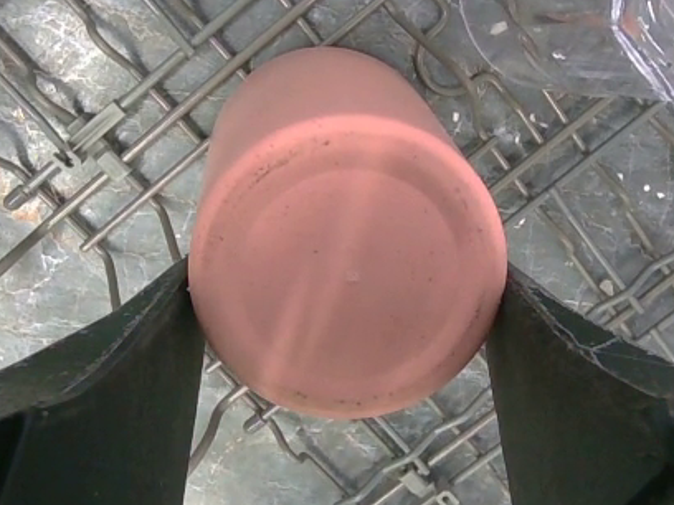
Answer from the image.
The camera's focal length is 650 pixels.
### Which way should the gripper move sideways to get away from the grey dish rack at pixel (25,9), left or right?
right

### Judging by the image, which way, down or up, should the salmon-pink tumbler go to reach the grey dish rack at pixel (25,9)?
up

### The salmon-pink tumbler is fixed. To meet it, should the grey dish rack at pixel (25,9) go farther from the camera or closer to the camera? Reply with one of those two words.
closer

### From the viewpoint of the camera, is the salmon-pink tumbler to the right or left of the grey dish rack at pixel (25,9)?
right

